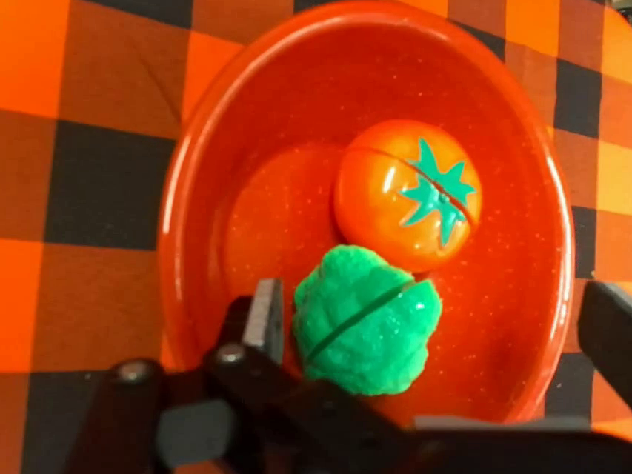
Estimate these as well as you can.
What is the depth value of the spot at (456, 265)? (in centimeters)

24.3

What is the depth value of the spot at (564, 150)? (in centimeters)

30.0

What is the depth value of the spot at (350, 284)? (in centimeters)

18.3

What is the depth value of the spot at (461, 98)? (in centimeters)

20.9

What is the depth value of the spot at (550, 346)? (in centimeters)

21.0

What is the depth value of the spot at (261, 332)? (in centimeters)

12.7

